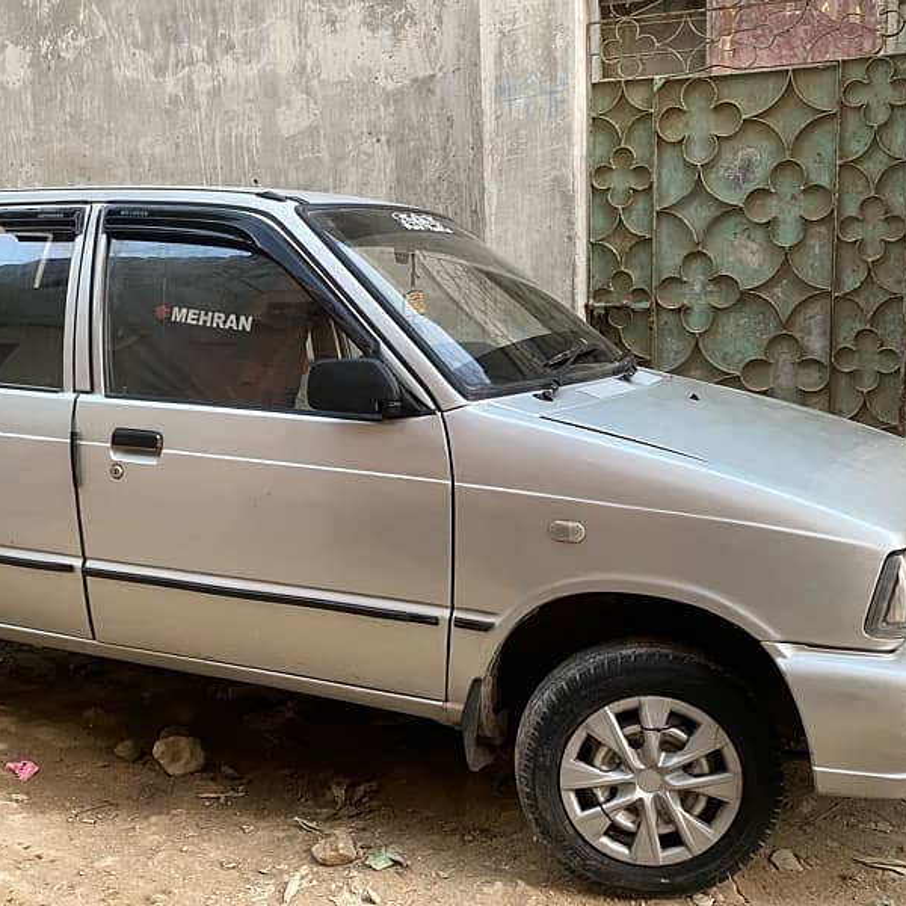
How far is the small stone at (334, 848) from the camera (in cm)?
332.0
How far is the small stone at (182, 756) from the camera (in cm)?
396.7
